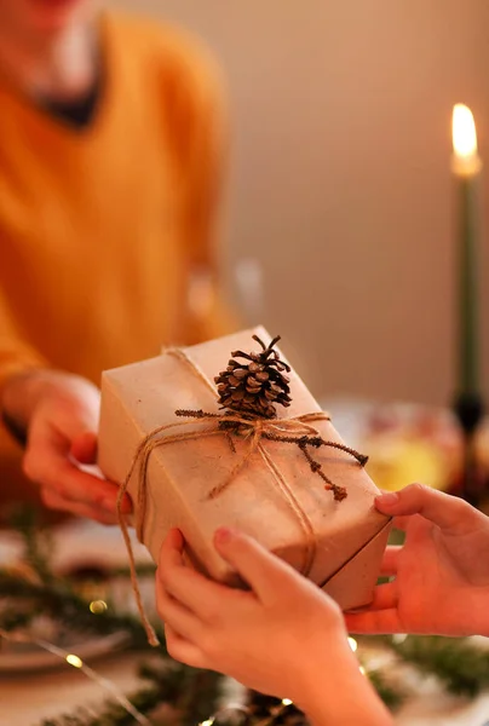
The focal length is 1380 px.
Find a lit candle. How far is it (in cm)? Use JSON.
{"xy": [466, 247], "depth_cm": 110.8}
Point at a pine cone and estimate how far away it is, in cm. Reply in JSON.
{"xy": [254, 382], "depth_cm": 75.0}
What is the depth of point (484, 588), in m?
0.764
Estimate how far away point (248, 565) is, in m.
0.679
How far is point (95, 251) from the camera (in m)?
1.530
